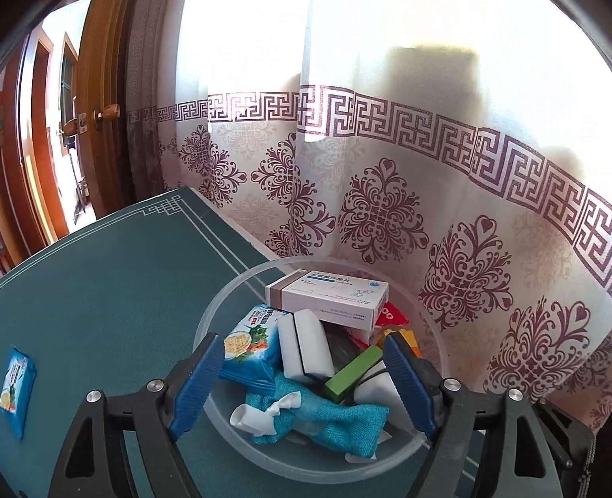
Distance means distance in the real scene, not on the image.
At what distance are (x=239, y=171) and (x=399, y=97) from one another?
10.56 inches

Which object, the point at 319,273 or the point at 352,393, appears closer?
the point at 352,393

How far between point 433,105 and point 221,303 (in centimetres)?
28.7

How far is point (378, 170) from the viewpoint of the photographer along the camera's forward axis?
271 millimetres

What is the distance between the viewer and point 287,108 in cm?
34.3

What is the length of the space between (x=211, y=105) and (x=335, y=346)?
387 mm

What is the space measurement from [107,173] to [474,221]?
2.852 ft

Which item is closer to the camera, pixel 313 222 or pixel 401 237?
pixel 313 222

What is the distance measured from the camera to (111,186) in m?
0.581

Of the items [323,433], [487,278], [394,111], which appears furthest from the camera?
[394,111]

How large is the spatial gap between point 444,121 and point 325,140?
0.125 meters

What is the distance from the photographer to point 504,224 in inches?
5.92

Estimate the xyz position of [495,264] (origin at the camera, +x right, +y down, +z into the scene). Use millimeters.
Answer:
(177, 10, 176)

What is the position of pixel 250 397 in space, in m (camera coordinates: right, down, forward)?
(-0.038, 0.101, 0.142)

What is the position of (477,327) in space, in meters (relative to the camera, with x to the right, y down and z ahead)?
(0.197, 0.085, 0.216)

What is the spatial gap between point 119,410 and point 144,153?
964 millimetres

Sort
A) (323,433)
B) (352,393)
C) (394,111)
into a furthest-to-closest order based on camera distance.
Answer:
1. (394,111)
2. (352,393)
3. (323,433)

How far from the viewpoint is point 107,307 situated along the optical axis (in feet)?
0.698

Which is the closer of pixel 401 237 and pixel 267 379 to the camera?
pixel 267 379

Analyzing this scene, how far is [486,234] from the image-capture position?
161 millimetres

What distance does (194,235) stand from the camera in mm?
342

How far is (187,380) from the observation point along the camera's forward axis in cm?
6.9

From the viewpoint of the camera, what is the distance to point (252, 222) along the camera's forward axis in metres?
0.436
